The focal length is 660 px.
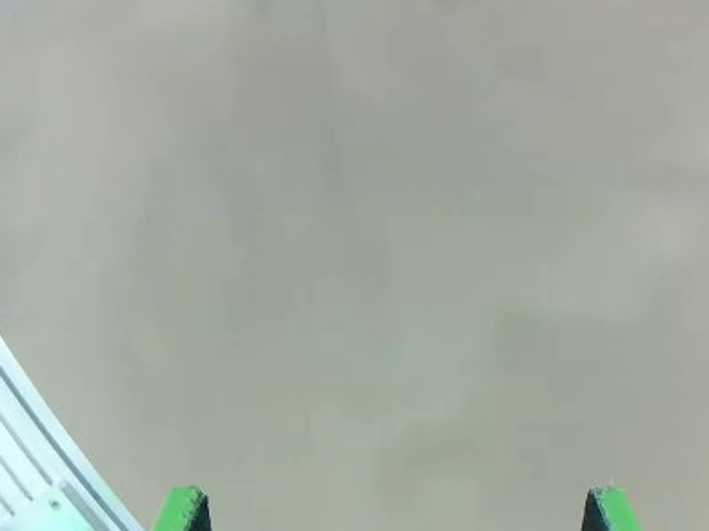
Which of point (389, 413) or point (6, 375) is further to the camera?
point (6, 375)

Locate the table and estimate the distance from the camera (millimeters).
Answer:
[366, 226], 372 millimeters

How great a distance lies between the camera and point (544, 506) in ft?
1.281

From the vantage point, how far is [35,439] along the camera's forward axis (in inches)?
20.90

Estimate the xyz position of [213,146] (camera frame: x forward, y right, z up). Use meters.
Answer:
(0.368, -0.080, 0.068)

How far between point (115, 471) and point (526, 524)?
267 millimetres

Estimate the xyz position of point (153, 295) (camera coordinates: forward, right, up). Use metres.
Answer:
(0.377, -0.118, -0.016)

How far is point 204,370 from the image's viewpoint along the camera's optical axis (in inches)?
15.04

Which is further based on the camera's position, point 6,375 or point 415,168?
point 6,375

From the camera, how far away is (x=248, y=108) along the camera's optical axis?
366 millimetres

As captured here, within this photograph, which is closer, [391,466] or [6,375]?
[391,466]

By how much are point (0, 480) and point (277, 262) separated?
0.386 metres

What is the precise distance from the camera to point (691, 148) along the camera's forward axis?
36.5 centimetres

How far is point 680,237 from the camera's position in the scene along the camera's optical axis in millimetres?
371

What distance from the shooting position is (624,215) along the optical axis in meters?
0.370

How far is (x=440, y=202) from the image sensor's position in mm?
370

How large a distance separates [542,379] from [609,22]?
0.719 ft

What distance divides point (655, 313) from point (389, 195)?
0.177m
